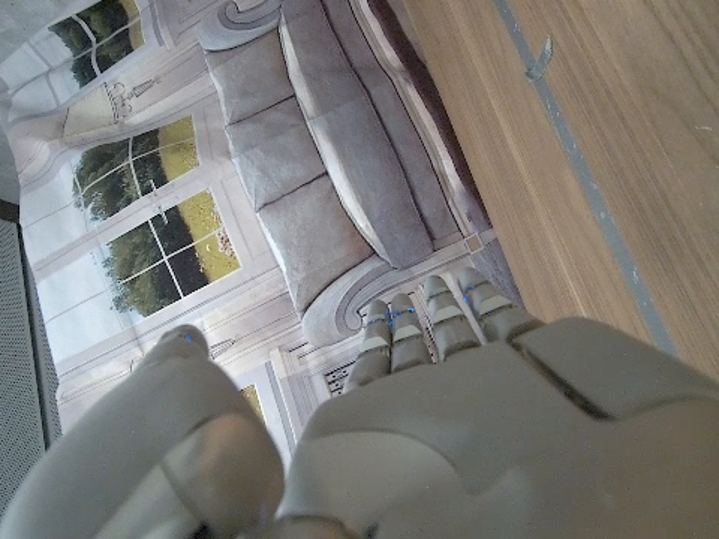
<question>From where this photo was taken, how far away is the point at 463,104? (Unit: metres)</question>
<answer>Maybe 0.511 metres.</answer>
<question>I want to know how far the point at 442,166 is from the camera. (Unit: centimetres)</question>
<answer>About 59.8 centimetres from the camera.</answer>
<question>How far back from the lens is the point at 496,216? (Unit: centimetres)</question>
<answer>53.2 centimetres, roughly.</answer>
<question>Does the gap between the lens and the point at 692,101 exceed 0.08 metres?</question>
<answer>Yes</answer>
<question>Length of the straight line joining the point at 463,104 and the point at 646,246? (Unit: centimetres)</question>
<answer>Estimated: 34.3 centimetres.</answer>
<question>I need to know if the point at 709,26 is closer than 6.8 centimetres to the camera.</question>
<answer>No</answer>
